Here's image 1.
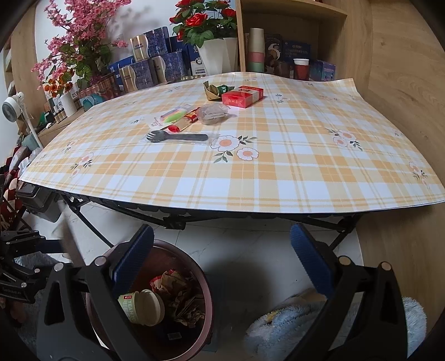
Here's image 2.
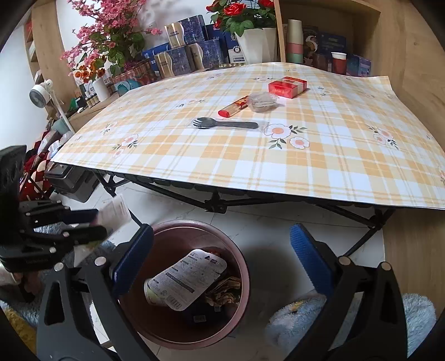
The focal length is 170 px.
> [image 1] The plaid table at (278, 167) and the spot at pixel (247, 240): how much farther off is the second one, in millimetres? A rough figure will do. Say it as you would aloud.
Four hundred fifty-two millimetres.
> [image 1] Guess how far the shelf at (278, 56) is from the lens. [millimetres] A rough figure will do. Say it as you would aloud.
Six hundred twenty-nine millimetres.
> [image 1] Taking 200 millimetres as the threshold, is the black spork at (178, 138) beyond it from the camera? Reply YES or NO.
YES.
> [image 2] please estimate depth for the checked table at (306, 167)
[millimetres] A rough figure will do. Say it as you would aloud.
One hundred seventy-five millimetres.
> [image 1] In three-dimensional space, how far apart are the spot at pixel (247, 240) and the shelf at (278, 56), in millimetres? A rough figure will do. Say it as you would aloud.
Eight hundred forty-one millimetres.
